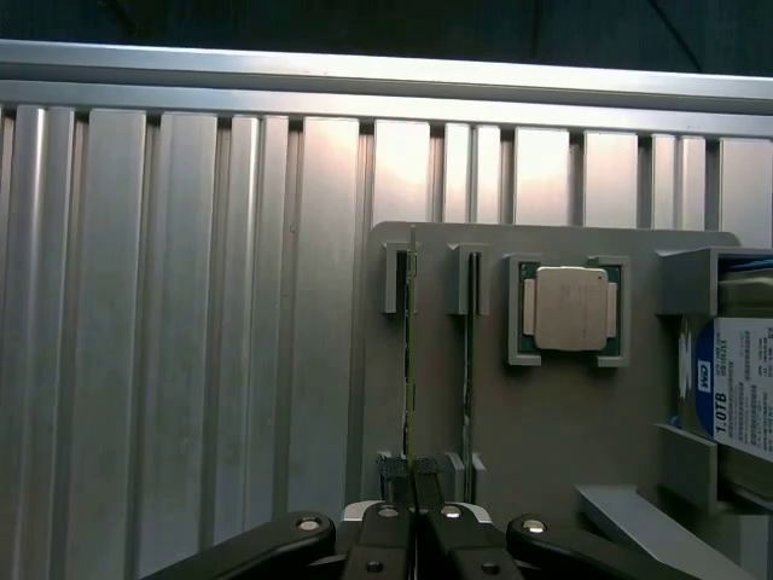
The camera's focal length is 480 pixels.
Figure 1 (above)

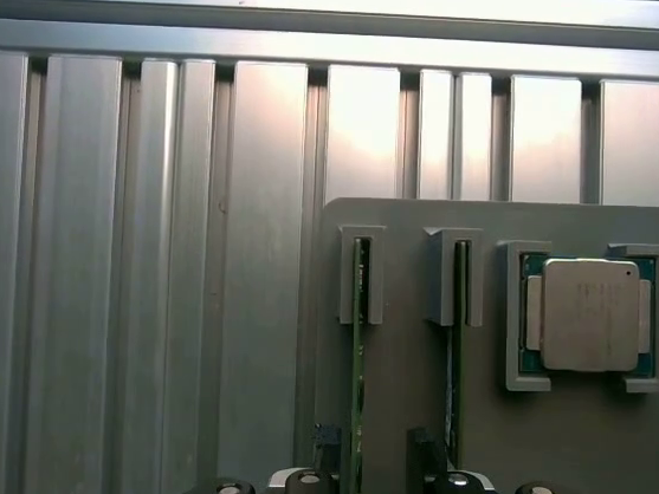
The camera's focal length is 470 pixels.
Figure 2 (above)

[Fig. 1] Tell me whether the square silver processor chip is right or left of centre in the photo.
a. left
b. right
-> b
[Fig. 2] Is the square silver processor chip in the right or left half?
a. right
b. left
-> a
